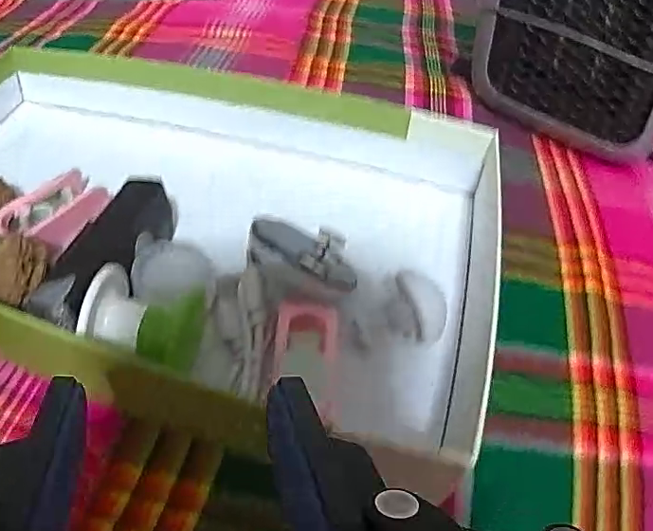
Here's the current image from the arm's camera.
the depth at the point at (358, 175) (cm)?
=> 25.8
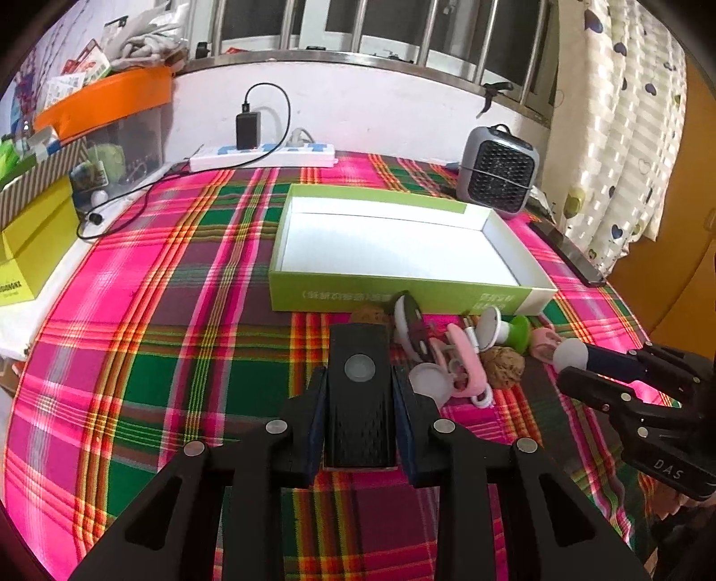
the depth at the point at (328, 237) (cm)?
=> 26.1
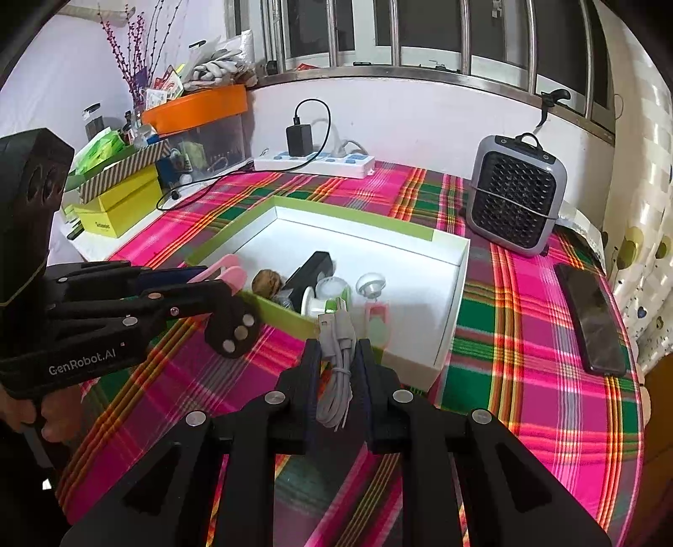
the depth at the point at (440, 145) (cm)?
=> 44.3
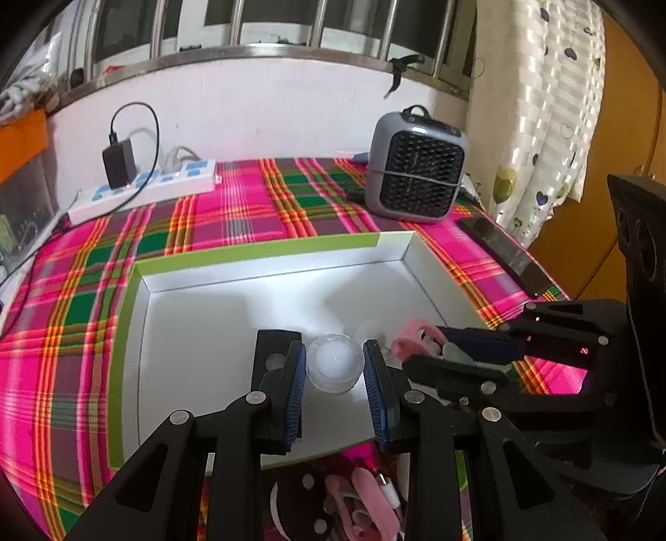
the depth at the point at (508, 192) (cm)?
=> 36.5
